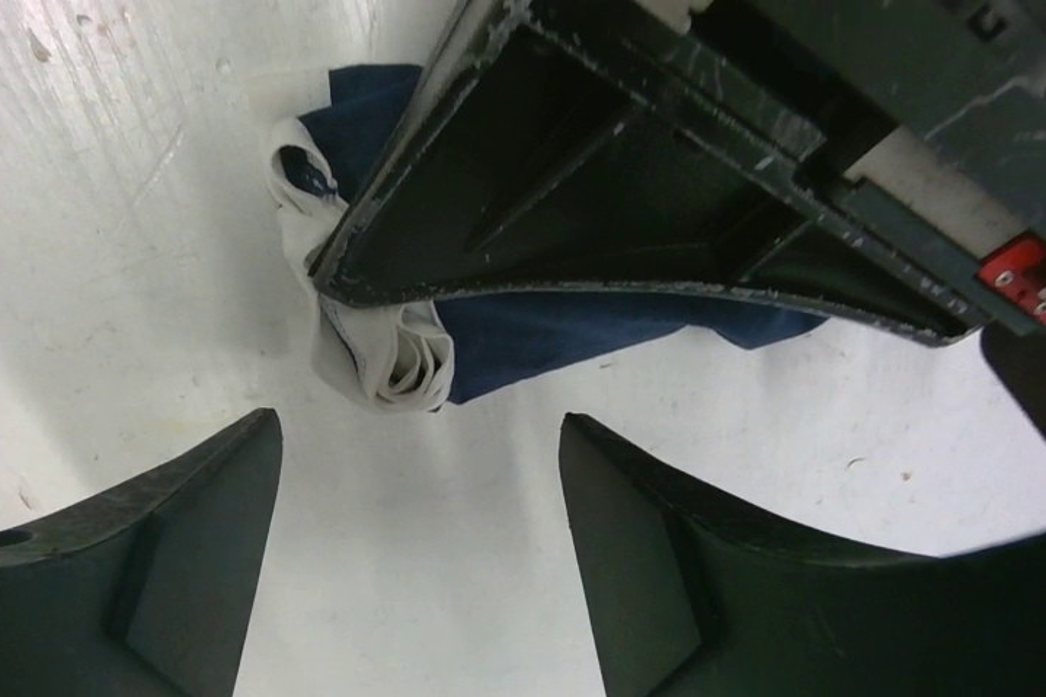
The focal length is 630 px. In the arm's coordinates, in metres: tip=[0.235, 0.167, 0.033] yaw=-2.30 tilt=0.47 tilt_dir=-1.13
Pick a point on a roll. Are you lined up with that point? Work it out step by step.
Roll: pixel (400, 365)
Where the gripper would land: (411, 409)
Gap right in the image ~ -0.002 m
Gap up in the image ~ 0.011 m
Image right, in the arm's axes = (cos(yaw), sin(yaw)) = (cos(-2.30), sin(-2.30)) = (-0.666, -0.746)
Image up, in the arm's axes = (-sin(yaw), cos(yaw)) = (0.746, -0.666)
Move = gap right * image right + gap up * image up = -0.002 * (-0.666, -0.746) + 0.011 * (0.746, -0.666) = (0.010, -0.006) m
Target = tip + move = (0.235, 0.167) + (0.010, -0.006) = (0.245, 0.161) m
Distance to move = sqrt(0.010**2 + (-0.006)**2) = 0.012 m
Lined up (within 0.02 m)? 0.012 < 0.02, so yes
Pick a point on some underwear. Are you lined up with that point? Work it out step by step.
Underwear: pixel (576, 332)
Where the gripper would land: (411, 409)
Gap right in the image ~ 0.047 m
Gap up in the image ~ 0.012 m
Image right, in the arm's axes = (cos(yaw), sin(yaw)) = (cos(-2.30), sin(-2.30)) = (-0.666, -0.746)
Image up, in the arm's axes = (-sin(yaw), cos(yaw)) = (0.746, -0.666)
Move = gap right * image right + gap up * image up = 0.047 * (-0.666, -0.746) + 0.012 * (0.746, -0.666) = (-0.022, -0.043) m
Target = tip + move = (0.235, 0.167) + (-0.022, -0.043) = (0.213, 0.124) m
Distance to move = sqrt((-0.022)**2 + (-0.043)**2) = 0.048 m
Lined up (within 0.02 m)? 0.048 >= 0.02, so no
